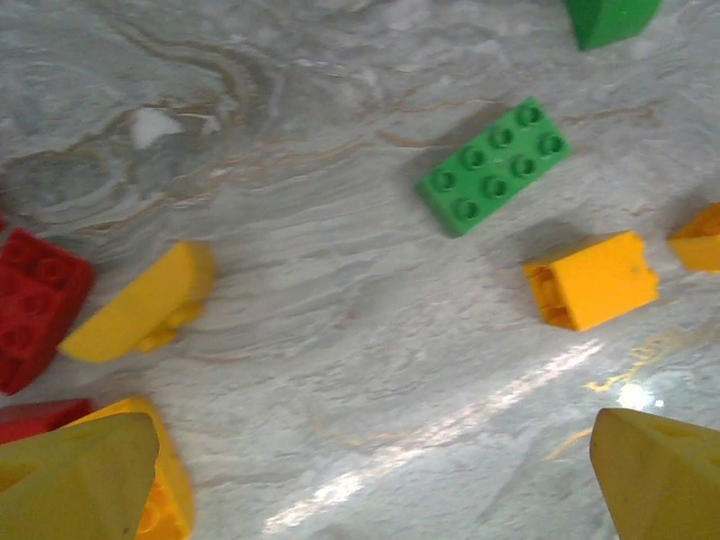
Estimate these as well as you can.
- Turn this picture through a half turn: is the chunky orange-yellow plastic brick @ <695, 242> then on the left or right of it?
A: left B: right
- A: left
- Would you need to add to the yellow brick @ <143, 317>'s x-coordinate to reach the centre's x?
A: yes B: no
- A: yes
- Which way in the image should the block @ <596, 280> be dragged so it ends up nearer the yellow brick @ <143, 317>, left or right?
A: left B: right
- A: left
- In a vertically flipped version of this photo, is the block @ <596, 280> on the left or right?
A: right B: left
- A: right
